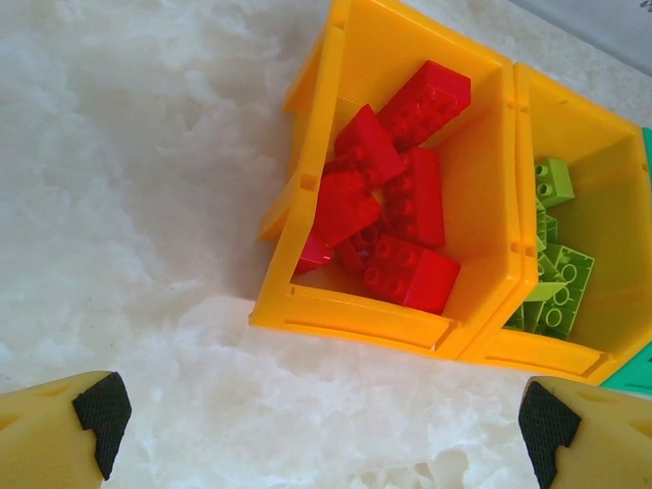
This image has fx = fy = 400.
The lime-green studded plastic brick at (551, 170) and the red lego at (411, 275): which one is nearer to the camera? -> the red lego
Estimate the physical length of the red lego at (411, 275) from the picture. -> 1.9 inches
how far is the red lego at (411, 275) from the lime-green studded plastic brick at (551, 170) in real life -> 7.0 inches
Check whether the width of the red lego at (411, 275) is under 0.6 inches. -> nope
